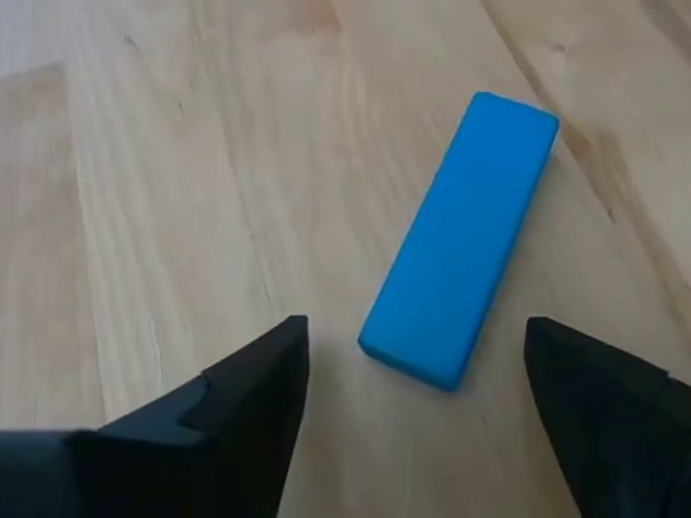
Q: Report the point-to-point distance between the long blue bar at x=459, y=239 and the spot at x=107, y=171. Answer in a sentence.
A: The long blue bar at x=459, y=239 and the spot at x=107, y=171 are 4.2 in apart.
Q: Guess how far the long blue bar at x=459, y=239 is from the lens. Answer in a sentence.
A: The long blue bar at x=459, y=239 lies at roughly 4.3 in from the camera.
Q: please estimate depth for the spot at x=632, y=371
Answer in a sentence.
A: In camera coordinates, the spot at x=632, y=371 has a depth of 2.8 in.
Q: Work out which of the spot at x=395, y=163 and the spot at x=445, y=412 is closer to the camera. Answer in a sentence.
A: In the depth comparison of the spot at x=395, y=163 and the spot at x=445, y=412, the closer one is the spot at x=445, y=412.
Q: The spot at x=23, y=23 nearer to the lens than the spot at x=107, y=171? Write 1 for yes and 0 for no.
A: 0
